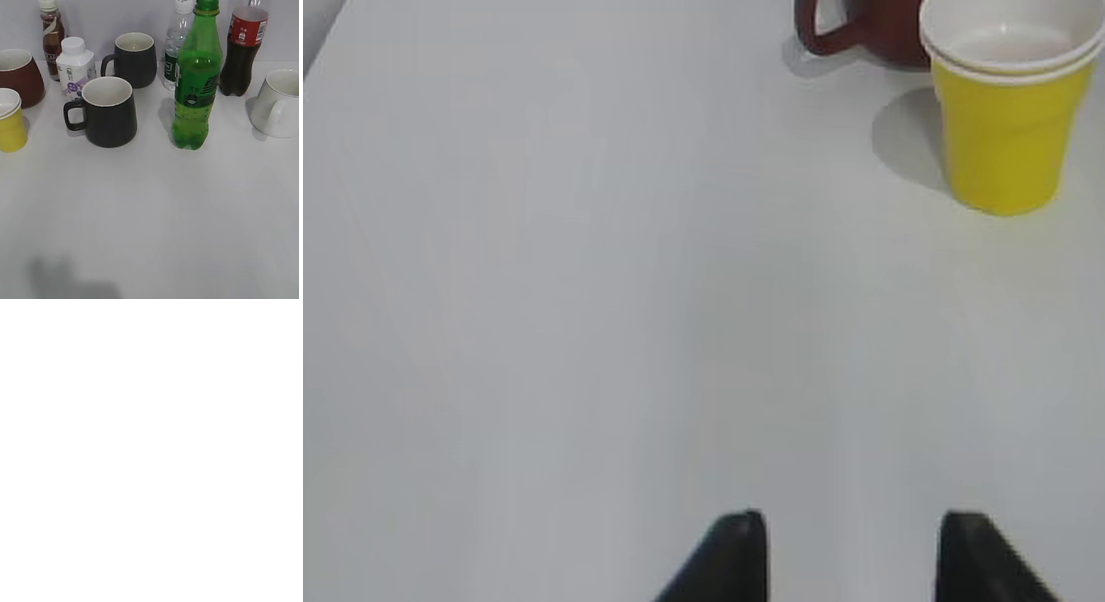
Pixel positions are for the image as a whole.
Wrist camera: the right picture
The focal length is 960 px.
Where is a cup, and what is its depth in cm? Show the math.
Pixel: (1015, 83)
Opposite edges: (935, 86), (1088, 86)
Apparent size = 1088 - 935 = 153 px
True size ≈ 5.7 cm
Depth = focal length × true size / apparent size = 960 × 5.7 / 153 = 35.8 cm
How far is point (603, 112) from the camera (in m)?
0.480
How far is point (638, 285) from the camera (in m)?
0.397
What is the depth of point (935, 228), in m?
0.406
